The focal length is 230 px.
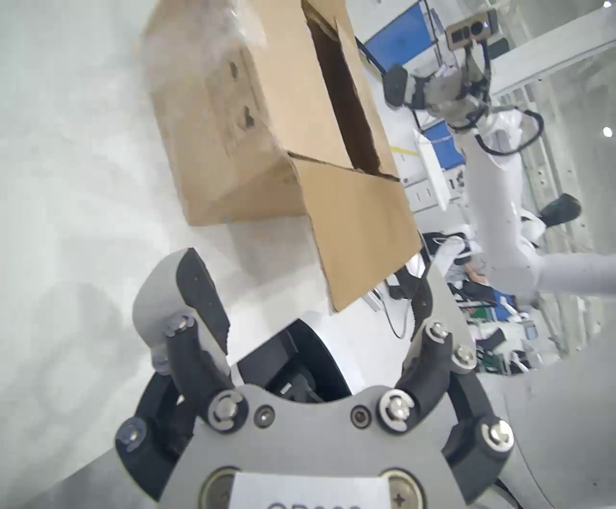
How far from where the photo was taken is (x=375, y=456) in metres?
0.051

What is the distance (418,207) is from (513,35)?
667.1 cm

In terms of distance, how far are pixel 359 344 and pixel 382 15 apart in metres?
4.046

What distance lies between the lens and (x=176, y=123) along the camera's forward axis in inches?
9.18

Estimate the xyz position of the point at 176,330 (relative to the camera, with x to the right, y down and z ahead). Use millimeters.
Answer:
(-44, 24, 72)

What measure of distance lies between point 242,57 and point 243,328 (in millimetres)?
269

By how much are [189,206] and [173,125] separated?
0.282ft

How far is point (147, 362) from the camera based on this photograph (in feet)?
0.651

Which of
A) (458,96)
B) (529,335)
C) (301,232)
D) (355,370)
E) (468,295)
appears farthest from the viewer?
(529,335)

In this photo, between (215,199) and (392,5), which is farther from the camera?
(392,5)

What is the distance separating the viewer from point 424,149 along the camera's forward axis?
162.7cm

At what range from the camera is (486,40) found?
29.2cm

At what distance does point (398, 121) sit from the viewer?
4.544m

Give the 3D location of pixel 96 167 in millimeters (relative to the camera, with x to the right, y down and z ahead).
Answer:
(-201, -81, 200)

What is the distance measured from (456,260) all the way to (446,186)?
660 mm

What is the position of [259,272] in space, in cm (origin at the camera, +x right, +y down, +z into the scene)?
(-7.6, 2.4, 32.3)

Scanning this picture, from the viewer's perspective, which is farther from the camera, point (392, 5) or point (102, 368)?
point (392, 5)

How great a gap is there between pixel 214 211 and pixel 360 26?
13.465 feet

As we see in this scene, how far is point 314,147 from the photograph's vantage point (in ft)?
0.641

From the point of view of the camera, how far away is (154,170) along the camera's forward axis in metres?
0.240

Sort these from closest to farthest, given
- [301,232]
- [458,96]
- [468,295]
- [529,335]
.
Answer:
[458,96] < [301,232] < [468,295] < [529,335]

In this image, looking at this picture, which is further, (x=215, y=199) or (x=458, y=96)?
(x=458, y=96)

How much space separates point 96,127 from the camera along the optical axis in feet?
0.675
